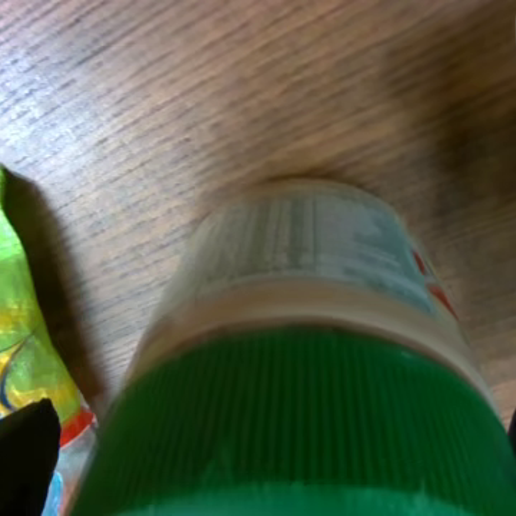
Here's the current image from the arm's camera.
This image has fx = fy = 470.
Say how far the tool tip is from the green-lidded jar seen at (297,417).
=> 4.2 cm.
